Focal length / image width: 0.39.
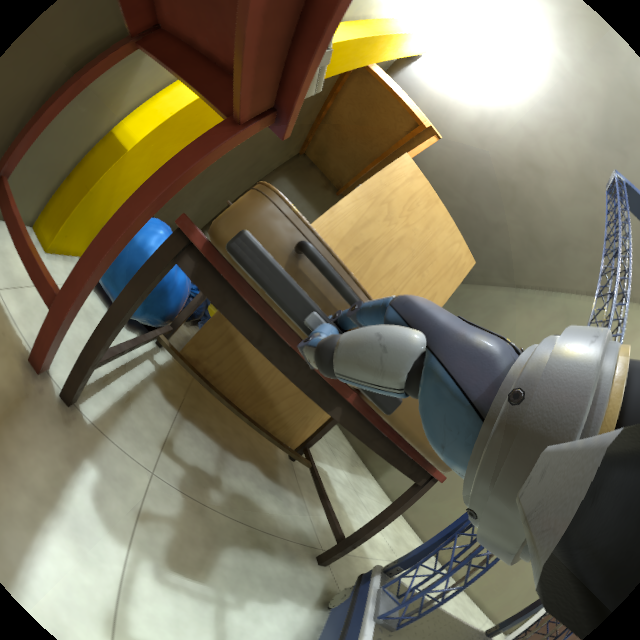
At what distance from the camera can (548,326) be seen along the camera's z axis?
167.6 cm

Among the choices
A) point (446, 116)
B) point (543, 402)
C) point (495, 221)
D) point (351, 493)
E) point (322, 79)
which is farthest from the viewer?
point (495, 221)

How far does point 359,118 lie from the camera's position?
1.531 metres

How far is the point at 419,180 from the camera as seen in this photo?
3.946ft

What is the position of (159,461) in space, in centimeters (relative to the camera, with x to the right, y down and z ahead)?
(-39.0, 34.4, 44.9)

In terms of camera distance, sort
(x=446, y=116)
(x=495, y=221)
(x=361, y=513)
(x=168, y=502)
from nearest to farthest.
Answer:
(x=168, y=502) → (x=361, y=513) → (x=446, y=116) → (x=495, y=221)

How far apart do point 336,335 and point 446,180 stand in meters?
2.815

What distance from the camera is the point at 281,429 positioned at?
3.907 feet

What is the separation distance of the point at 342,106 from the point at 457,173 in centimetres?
128.3

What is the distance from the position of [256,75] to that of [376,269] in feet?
3.464

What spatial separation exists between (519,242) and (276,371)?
256.6cm

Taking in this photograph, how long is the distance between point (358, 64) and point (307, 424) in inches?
82.51

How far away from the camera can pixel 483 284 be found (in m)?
2.832

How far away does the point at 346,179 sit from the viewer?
2403 mm

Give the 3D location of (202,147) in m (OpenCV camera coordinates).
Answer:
(-0.198, -0.290, 0.317)

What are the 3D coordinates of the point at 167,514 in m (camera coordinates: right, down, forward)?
(-0.316, 0.403, 0.335)

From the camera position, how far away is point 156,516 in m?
0.308

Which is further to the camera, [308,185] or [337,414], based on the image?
[308,185]

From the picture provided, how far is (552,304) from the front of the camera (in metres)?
1.766

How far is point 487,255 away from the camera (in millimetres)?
2417

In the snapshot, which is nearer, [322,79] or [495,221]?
[322,79]

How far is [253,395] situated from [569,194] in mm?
2638

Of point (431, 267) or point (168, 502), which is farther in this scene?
point (431, 267)
